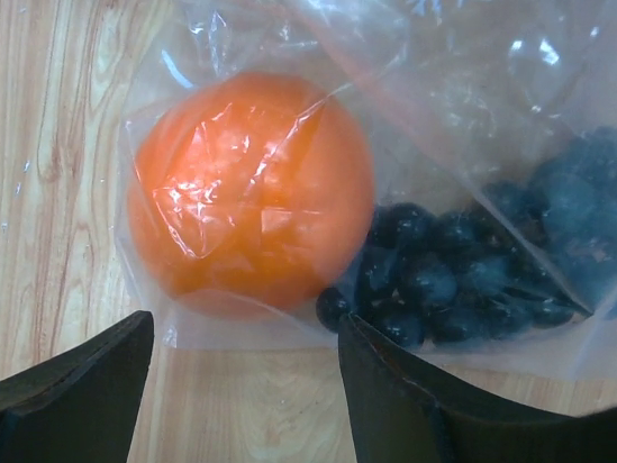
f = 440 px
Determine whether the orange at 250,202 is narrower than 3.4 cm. no
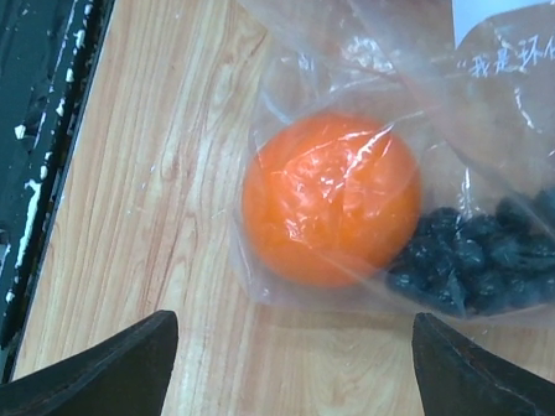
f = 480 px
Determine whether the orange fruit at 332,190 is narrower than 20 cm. yes
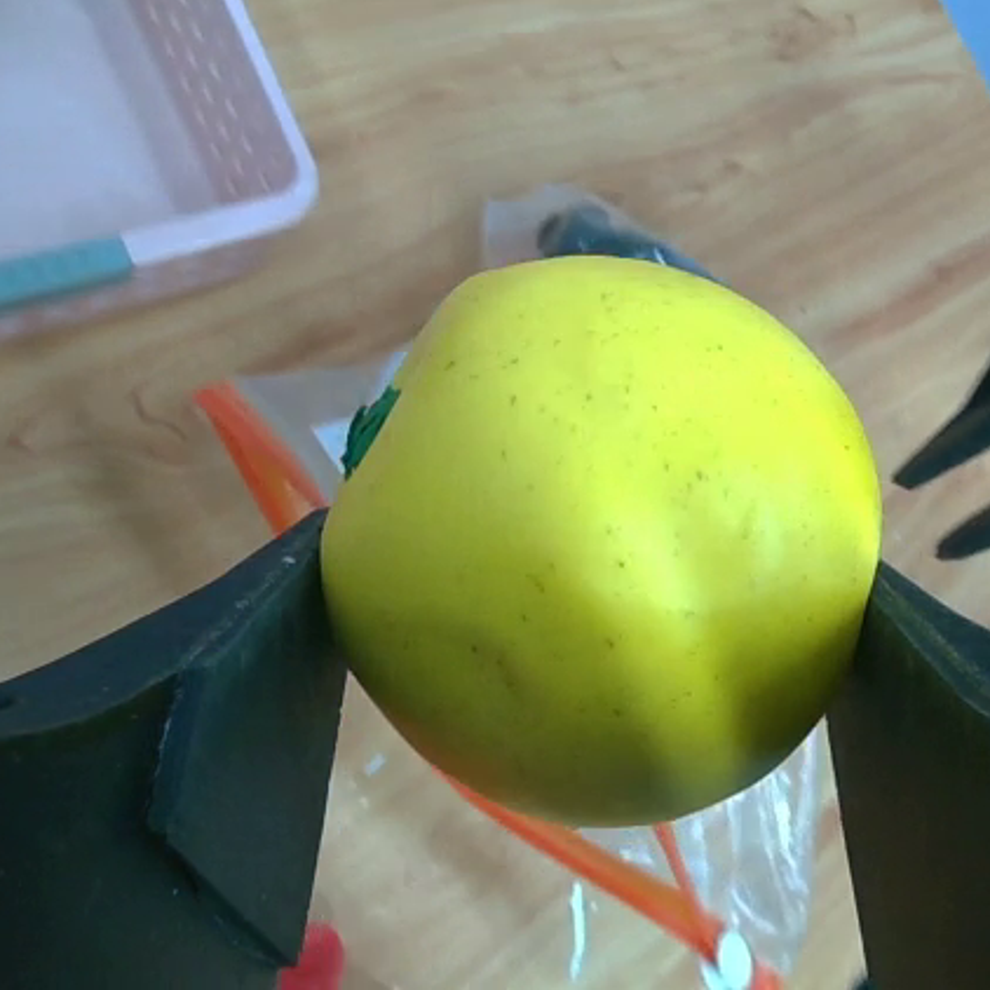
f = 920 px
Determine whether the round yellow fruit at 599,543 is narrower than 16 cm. yes
